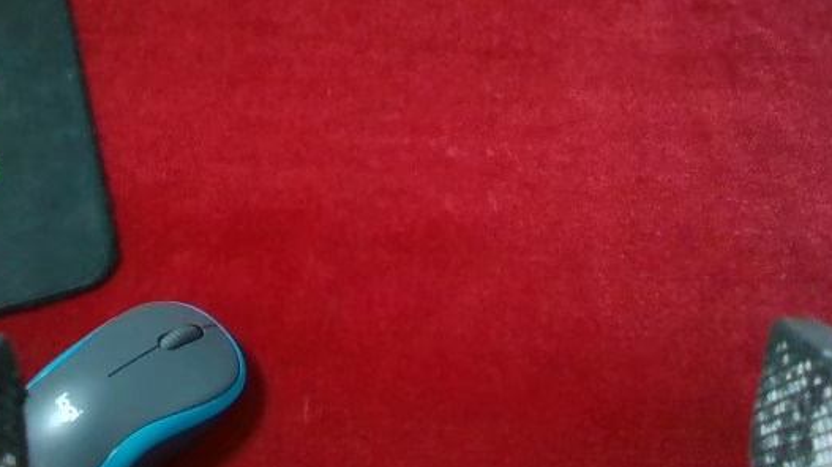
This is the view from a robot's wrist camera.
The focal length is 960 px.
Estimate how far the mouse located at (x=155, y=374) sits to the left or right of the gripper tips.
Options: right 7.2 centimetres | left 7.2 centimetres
left 7.2 centimetres
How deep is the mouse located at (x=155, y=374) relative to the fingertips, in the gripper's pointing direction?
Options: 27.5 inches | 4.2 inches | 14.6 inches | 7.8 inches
7.8 inches
